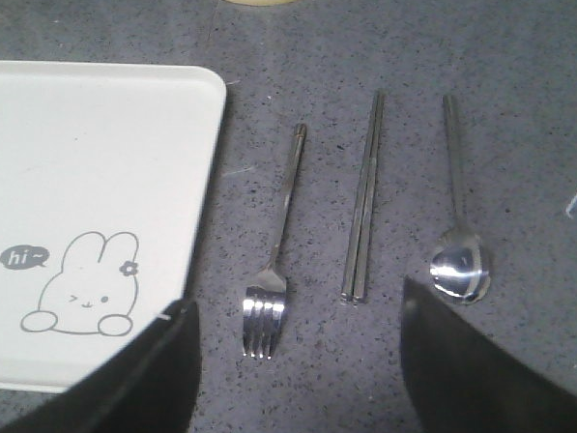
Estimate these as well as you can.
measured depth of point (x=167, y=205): 33.6cm
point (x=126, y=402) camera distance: 7.4cm
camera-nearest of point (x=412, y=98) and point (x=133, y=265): point (x=133, y=265)
